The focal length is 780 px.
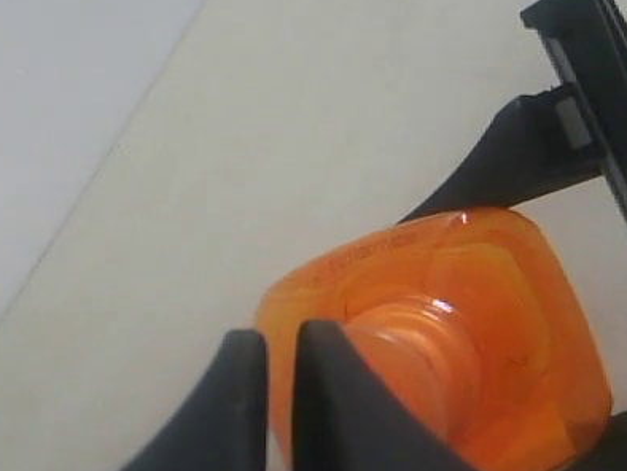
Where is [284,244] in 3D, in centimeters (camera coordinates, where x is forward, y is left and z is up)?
(45.7, 1.7, -0.5)

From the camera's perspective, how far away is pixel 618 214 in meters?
0.419

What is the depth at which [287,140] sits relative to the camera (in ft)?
1.608

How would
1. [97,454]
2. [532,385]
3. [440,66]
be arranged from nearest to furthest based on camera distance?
1. [532,385]
2. [97,454]
3. [440,66]

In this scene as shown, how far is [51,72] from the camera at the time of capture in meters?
0.486

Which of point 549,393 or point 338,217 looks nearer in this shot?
point 549,393

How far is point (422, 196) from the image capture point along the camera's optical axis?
1.476 feet

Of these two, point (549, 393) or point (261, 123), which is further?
point (261, 123)

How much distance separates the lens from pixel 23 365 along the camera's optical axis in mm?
464

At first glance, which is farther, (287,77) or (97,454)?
(287,77)

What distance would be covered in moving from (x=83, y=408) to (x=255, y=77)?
0.236m

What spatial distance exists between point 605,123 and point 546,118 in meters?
0.016

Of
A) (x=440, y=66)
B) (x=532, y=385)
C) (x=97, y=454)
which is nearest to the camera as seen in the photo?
(x=532, y=385)

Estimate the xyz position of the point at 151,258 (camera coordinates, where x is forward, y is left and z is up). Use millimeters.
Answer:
(475, 99, -14)

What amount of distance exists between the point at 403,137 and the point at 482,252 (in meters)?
0.246

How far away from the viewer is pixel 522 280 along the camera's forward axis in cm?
23.2

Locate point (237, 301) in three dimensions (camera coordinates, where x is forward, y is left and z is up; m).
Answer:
(0.447, 0.043, -0.038)

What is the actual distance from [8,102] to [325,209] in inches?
7.93

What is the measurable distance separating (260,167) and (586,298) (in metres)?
0.203

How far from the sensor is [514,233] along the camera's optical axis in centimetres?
23.8

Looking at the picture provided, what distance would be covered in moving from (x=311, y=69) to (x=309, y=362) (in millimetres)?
427

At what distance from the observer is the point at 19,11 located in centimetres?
45.3

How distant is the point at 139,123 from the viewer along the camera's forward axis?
52.6cm
